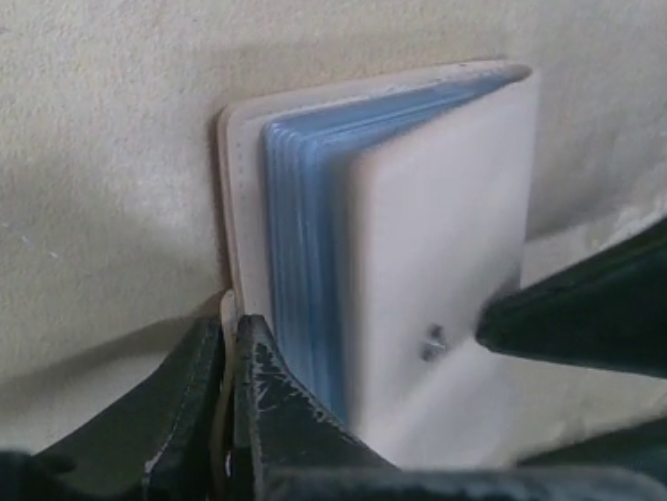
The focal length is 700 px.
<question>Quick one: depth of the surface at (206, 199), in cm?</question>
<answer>About 14.8 cm.</answer>
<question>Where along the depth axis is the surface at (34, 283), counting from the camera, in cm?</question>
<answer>Approximately 13.3 cm.</answer>
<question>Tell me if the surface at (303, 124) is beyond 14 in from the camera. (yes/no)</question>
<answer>No.</answer>
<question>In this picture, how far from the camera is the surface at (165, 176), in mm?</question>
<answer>That's 140 mm.</answer>
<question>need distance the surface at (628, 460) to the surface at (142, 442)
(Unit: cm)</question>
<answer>Best guess: 8.8 cm.</answer>
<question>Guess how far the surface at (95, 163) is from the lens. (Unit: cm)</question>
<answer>13.1 cm.</answer>
